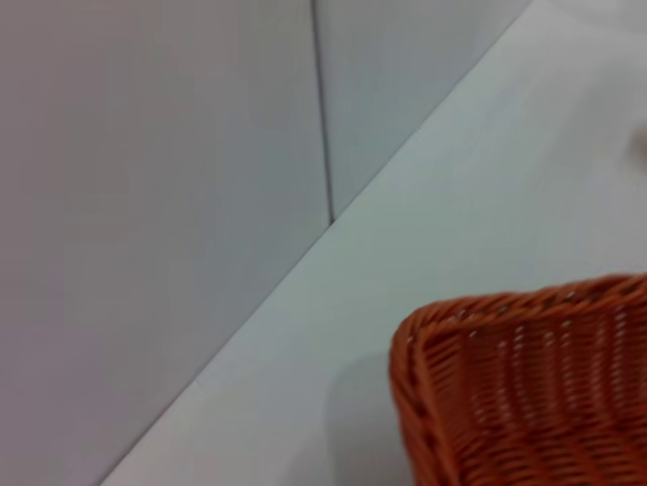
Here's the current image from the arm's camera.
> How far off is pixel column 460, row 387 from whoever took this picture?
35.3 cm.
> Pixel column 460, row 387 from pixel column 480, row 384, distance?
1.3 cm.
> At what distance from the camera does pixel column 133, row 282 appear?
29.7 cm.
> Which has more distance from the camera: pixel column 272, row 438 or pixel column 316, row 312?
Pixel column 316, row 312.
